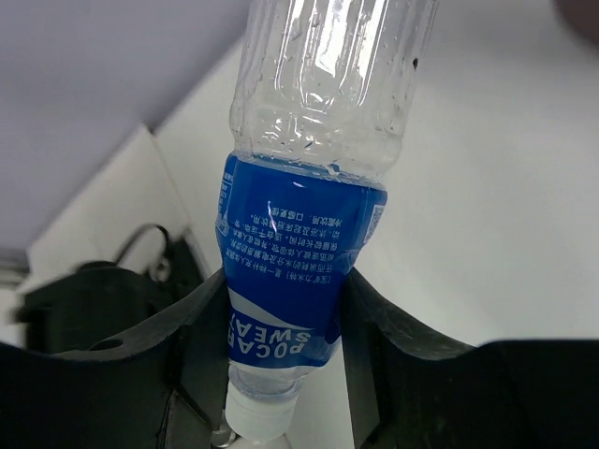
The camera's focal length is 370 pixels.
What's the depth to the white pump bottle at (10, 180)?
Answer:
I can't spot any white pump bottle.
